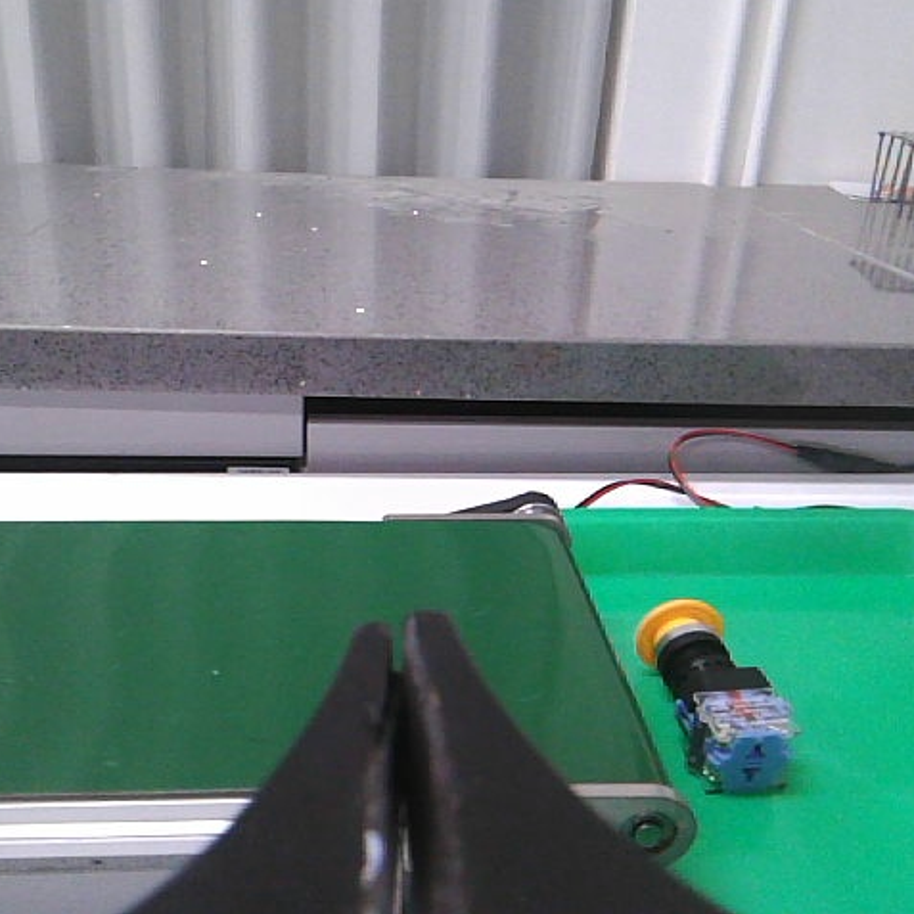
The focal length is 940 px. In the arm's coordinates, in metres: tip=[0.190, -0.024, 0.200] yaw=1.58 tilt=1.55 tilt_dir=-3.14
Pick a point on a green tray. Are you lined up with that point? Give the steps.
Green tray: at (897, 629)
Spot straight below the gripper: below the picture
Error right in the picture ≈ 0.236 m
Error up in the picture ≈ 0.284 m
Picture right, in the arm's axes = (cos(yaw), sin(yaw)) = (cos(1.58), sin(1.58)) = (-0.009, 1.000)
Picture up, in the arm's axes = (-sin(yaw), cos(yaw)) = (-1.000, -0.009)
Move = error right × picture right + error up × picture up = 0.236 × (-0.009, 1.000) + 0.284 × (-1.000, -0.009) = (-0.286, 0.233) m
New position = tip + move = (0.190, -0.024) + (-0.286, 0.233) = (-0.096, 0.209) m
Distance to move = √((-0.286)² + 0.233²) = 0.369 m
Lined up (within 0.02 m)? 0.369 ≥ 0.02, so no
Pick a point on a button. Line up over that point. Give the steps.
Button: at (709, 690)
Spot straight below the gripper: below the picture
Error right in the picture ≈ 0.118 m
Error up in the picture ≈ 0.198 m
Picture right, in the arm's axes = (cos(yaw), sin(yaw)) = (cos(1.58), sin(1.58)) = (-0.009, 1.000)
Picture up, in the arm's axes = (-sin(yaw), cos(yaw)) = (-1.000, -0.009)
Move = error right × picture right + error up × picture up = 0.118 × (-0.009, 1.000) + 0.198 × (-1.000, -0.009) = (-0.199, 0.116) m
New position = tip + move = (0.190, -0.024) + (-0.199, 0.116) = (-0.009, 0.092) m
Distance to move = √((-0.199)² + 0.116²) = 0.230 m
Already lined up (within 0.02 m)? 0.230 ≥ 0.02, so no
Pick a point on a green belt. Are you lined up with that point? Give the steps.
Green belt: at (169, 646)
Spot straight below the gripper: below the picture
Error right in the picture ≈ -0.075 m
Error up in the picture ≈ 0.169 m
Picture right, in the arm's axes = (cos(yaw), sin(yaw)) = (cos(1.58), sin(1.58)) = (-0.009, 1.000)
Picture up, in the arm's axes = (-sin(yaw), cos(yaw)) = (-1.000, -0.009)
Move = error right × picture right + error up × picture up = -0.075 × (-0.009, 1.000) + 0.169 × (-1.000, -0.009) = (-0.168, -0.077) m
New position = tip + move = (0.190, -0.024) + (-0.168, -0.077) = (0.022, -0.101) m
Distance to move = √((-0.168)² + (-0.077)²) = 0.185 m
Lined up (within 0.02 m)? 0.185 ≥ 0.02, so no
